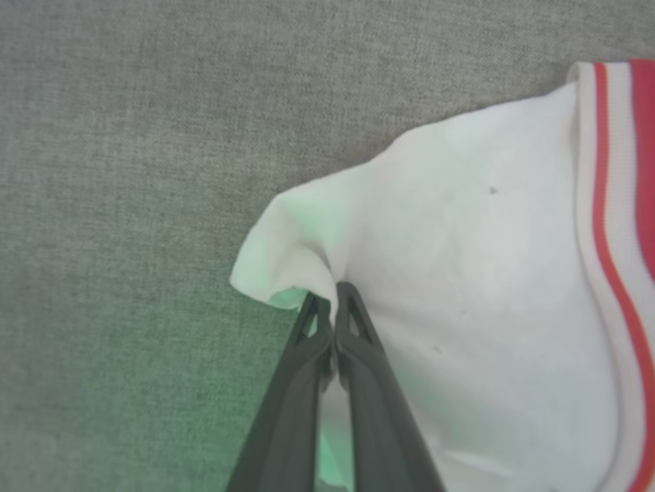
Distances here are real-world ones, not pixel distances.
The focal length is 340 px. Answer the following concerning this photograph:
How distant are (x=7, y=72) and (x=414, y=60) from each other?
125 mm

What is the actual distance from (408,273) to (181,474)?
0.091 m

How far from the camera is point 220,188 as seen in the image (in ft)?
0.320

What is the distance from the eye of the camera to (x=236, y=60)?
0.097 meters

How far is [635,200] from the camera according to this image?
9.5 centimetres

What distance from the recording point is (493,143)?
9.5 centimetres

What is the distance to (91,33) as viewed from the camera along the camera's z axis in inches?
3.82

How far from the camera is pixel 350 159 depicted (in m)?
0.097

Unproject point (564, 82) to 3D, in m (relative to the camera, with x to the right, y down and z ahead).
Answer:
(0.074, -0.051, 0.098)

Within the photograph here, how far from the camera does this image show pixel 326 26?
0.097m

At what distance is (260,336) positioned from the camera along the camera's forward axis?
9.9 centimetres

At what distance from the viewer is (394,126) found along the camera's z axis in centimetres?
9.7

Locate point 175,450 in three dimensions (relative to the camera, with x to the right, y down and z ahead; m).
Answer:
(-0.045, 0.061, 0.101)

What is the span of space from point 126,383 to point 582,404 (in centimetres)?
13.7

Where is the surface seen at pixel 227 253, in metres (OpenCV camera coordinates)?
(-0.029, 0.002, 0.098)

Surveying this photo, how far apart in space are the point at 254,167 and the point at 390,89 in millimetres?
46

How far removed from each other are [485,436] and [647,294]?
6.6 cm

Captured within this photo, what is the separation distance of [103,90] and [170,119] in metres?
0.022
